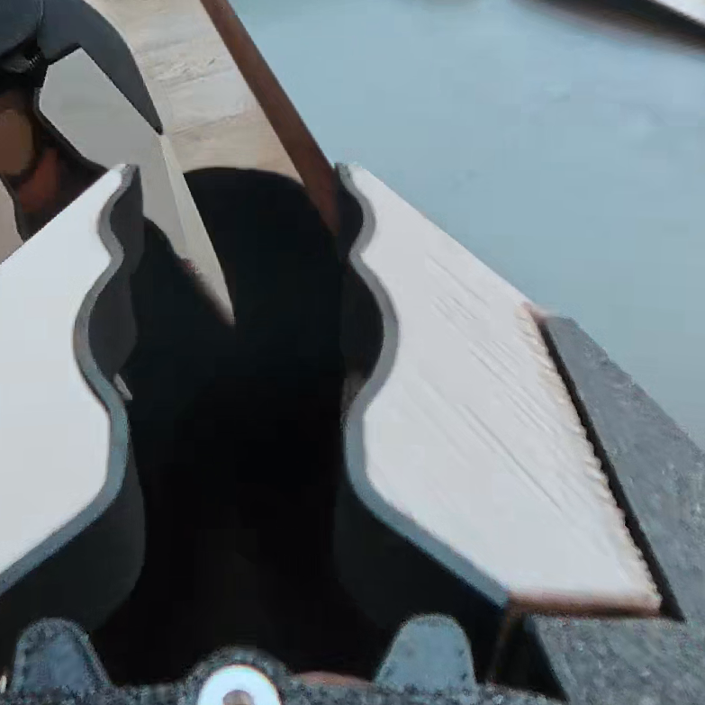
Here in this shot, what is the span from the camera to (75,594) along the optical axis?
70 millimetres

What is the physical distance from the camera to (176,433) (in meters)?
0.23

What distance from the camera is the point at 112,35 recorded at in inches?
8.60

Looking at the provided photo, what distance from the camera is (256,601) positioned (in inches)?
8.64
